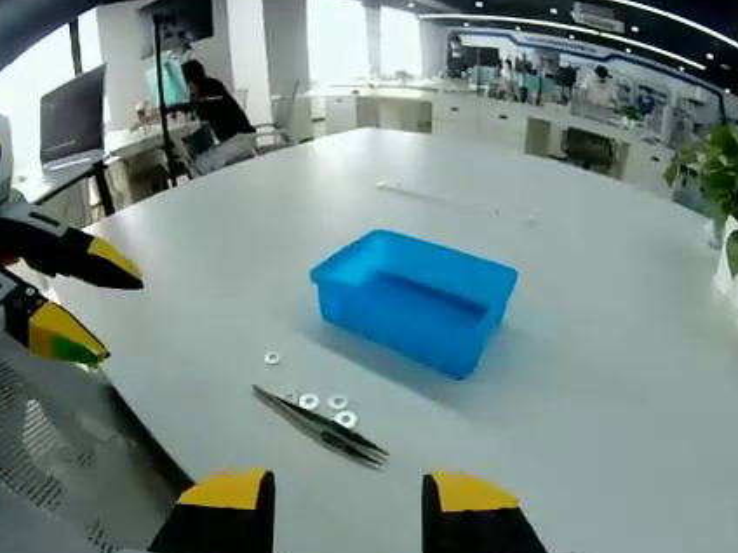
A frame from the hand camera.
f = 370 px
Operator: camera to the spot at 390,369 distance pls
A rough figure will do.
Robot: 30 centimeters
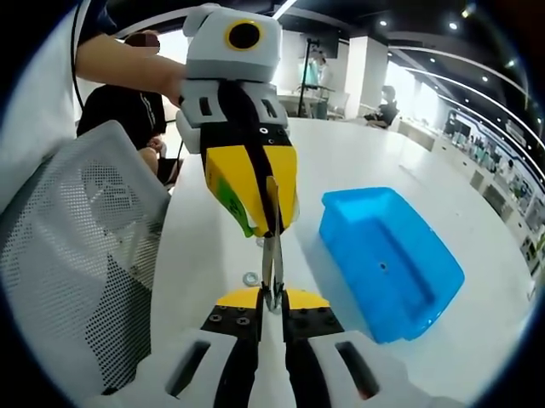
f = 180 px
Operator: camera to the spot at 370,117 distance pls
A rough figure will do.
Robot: 180 centimeters
